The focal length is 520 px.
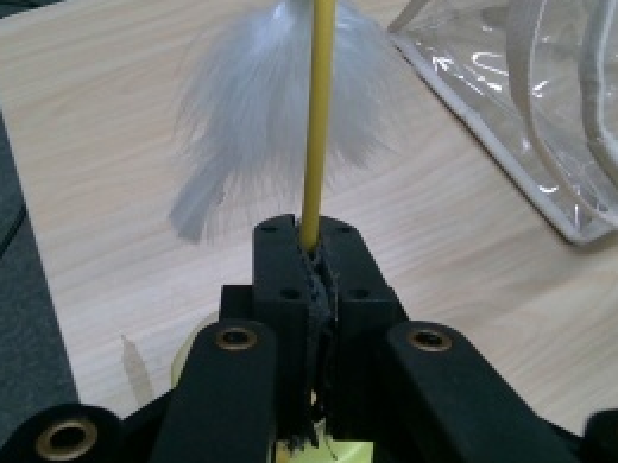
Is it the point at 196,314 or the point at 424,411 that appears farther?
the point at 196,314

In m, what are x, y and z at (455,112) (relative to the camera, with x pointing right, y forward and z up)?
(0.099, 0.366, 0.082)

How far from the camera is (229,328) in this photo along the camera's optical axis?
7.6 cm

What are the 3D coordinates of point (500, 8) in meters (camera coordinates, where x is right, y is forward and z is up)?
(0.151, 0.428, 0.179)

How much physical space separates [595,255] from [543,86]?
13.6 centimetres

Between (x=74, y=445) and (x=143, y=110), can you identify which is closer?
(x=74, y=445)

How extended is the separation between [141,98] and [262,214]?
0.125 m

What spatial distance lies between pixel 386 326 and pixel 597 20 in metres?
0.177

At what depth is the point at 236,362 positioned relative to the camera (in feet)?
0.224

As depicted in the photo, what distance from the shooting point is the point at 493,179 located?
342 millimetres

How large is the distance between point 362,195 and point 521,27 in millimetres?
125

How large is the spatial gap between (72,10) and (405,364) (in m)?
0.418

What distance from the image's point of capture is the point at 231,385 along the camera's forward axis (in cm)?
6.3

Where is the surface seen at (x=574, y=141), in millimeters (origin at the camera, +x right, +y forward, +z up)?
(175, 361, 60)

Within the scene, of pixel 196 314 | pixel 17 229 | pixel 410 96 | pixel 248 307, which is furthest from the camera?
pixel 17 229

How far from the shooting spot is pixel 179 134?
0.336m

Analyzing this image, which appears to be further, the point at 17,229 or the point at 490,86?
the point at 17,229

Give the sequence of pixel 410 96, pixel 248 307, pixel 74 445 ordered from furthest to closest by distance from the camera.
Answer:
pixel 410 96, pixel 248 307, pixel 74 445

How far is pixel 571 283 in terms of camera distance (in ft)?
1.017

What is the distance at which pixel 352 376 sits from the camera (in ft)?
0.279

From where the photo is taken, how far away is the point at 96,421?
0.194 feet

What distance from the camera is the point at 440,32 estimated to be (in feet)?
1.313

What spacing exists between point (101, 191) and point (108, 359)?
10.7 cm
